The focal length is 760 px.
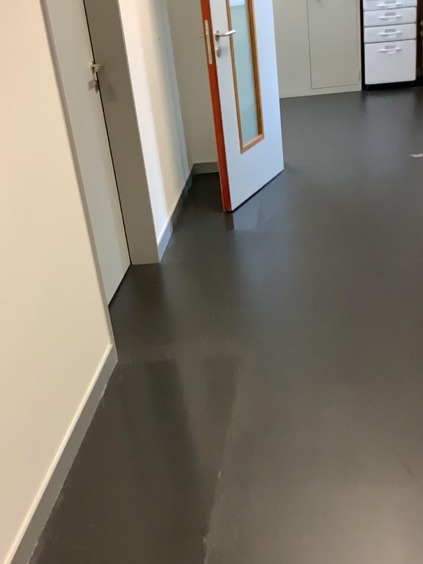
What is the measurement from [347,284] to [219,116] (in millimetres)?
1447

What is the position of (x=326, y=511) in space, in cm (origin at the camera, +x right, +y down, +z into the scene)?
(33, 65, 212)

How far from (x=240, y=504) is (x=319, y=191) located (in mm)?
2920

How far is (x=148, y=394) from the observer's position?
284cm

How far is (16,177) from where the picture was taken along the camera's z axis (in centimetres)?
223

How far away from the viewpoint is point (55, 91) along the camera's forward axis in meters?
2.70

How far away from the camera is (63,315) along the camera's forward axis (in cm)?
257

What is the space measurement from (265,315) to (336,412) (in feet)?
2.66

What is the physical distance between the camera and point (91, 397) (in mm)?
2807

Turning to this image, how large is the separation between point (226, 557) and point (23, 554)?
57 centimetres

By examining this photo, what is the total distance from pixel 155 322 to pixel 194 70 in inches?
82.5

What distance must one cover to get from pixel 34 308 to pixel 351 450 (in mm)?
1077

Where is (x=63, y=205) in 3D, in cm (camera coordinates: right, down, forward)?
(-51, -26, 265)

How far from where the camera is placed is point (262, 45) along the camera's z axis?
4.87 meters

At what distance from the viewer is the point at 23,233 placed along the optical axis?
2.25m

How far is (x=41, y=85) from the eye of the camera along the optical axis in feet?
8.25

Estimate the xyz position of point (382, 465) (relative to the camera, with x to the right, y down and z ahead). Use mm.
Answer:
(525, 561, 2273)

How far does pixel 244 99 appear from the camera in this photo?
4726 millimetres
